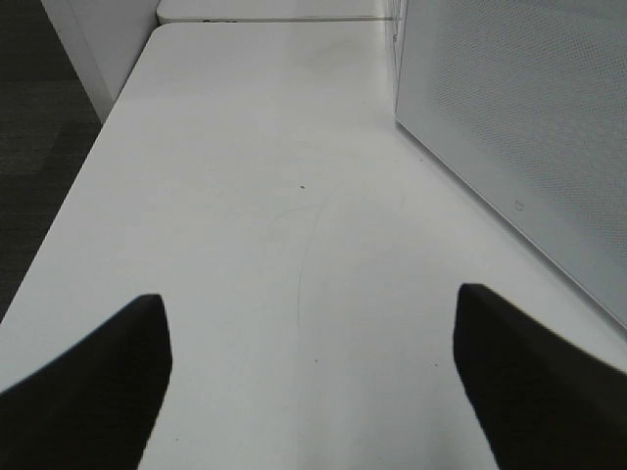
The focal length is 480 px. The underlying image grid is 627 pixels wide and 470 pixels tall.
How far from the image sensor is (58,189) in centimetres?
148.1

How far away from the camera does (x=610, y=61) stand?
0.292 metres

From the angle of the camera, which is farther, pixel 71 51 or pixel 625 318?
pixel 71 51

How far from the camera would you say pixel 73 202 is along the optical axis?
1.624 feet

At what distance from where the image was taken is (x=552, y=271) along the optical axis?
16.32 inches

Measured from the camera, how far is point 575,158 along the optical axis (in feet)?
1.128

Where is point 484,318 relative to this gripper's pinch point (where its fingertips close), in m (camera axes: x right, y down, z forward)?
(0.037, -0.009, -0.018)

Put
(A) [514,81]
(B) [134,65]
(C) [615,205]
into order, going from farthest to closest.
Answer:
(B) [134,65] → (A) [514,81] → (C) [615,205]

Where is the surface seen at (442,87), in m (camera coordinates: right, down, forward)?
(0.121, -0.116, 0.449)

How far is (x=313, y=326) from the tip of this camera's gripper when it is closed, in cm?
27.7

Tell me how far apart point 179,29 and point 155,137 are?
0.771 ft

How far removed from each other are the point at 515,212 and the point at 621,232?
0.336 ft

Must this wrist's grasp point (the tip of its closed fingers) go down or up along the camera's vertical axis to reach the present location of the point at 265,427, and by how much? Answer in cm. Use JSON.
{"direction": "down", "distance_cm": 11.9}

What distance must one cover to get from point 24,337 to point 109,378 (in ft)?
1.229

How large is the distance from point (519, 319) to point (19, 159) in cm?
179.8

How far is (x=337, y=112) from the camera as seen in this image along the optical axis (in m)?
0.567

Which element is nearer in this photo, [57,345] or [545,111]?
[545,111]

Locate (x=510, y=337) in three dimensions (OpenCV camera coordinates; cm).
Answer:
(3.8, 2.4, 9.3)

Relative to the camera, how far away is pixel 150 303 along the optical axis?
0.361 feet

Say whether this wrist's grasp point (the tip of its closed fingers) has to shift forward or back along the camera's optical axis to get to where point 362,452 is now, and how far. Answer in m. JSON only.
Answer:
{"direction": "forward", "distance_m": 0.209}

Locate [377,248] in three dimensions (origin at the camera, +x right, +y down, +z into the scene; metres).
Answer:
(0.060, 0.032, 0.438)

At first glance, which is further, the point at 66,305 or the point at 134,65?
the point at 134,65

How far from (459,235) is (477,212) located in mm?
34

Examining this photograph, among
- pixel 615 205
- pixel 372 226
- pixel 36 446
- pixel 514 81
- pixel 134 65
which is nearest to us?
pixel 36 446

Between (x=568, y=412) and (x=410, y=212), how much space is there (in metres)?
0.394

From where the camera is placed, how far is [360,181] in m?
0.493

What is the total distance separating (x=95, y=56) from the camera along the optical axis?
21.77 inches
